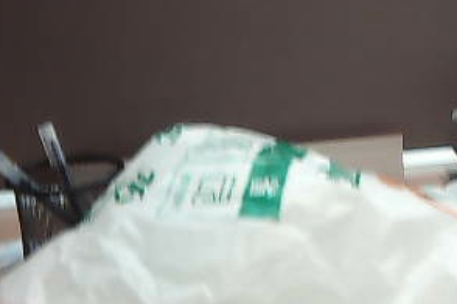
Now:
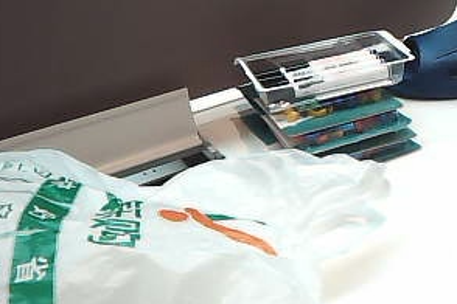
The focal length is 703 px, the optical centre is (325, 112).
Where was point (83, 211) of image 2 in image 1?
[310, 161]
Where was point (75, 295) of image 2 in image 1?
[298, 214]
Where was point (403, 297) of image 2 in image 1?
out of view
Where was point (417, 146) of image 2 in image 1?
out of view
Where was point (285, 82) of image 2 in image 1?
out of view
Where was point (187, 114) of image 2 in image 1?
[398, 159]
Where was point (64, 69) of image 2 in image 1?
[297, 96]
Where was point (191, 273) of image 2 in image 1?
[405, 223]
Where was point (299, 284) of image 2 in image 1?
out of view
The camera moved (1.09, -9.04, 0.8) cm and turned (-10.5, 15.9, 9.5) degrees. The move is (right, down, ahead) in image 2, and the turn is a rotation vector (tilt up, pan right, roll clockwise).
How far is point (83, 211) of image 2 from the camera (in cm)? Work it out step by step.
In image 1: (310, 161)
Lens distortion: small
With the camera's turn undone = (310, 161) rotated by (10.5, -15.9, -9.5) degrees = (106, 50)
Parallax in y = 50 − 211 = -161 px
Pixels from centre = 50 − 112 = -62 px
Depth = (focal length × move down − pixels from centre × move ahead) ÷ parallax = (703 × (-9.04) − (-62) × 0.8) ÷ (-161) = (-6355.12 − (-49.6)) ÷ (-161) = -6305.52 ÷ (-161) = 39.2 cm
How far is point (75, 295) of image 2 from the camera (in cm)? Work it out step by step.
In image 1: (298, 214)
Lens distortion: small
With the camera's turn undone = (298, 214) rotated by (10.5, -15.9, -9.5) degrees = (104, 106)
Parallax in y = 106 − 295 = -189 px
Pixels from centre = 106 − 112 = -6 px
Depth = (focal length × move down − pixels from centre × move ahead) ÷ parallax = (703 × (-9.04) − (-6) × 0.8) ÷ (-189) = (-6355.12 − (-4.8)) ÷ (-189) = -6350.32 ÷ (-189) = 33.6 cm
